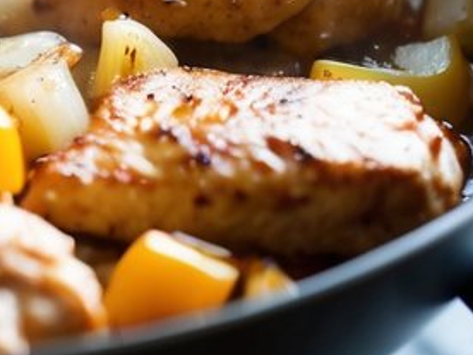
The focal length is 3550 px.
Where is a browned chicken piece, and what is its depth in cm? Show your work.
Location: (252, 165)
Opposite edges: (36, 170), (461, 165)
Span in pixels = √((461 − 36)² + (170 − 165)²) = 425 px
Actual span ≈ 8.6 cm
Distance = focal length × actual span ÷ span in pixels = 3550 × 8.6 ÷ 425 = 71.8 cm
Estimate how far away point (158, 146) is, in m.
0.72
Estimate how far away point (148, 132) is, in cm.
72.9
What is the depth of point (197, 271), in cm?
69.4
